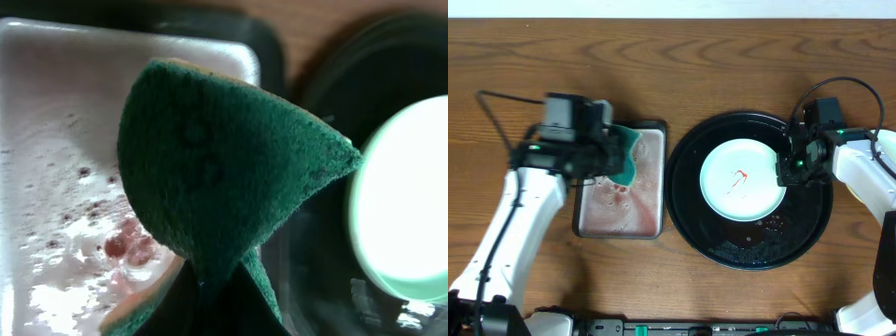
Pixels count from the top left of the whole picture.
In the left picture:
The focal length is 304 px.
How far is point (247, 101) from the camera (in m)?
0.075
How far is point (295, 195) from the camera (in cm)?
8.1
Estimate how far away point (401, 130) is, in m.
0.286
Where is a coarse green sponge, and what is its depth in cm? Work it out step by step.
Pixel: (220, 159)
Edges: (179, 255), (264, 90)
Span in the image = √((264 - 179)² + (255 - 90)²) = 186 px
Real span ≈ 5.1 cm
Depth = focal length · real span / span in the image = 304 · 5.1 / 186 = 8.3 cm
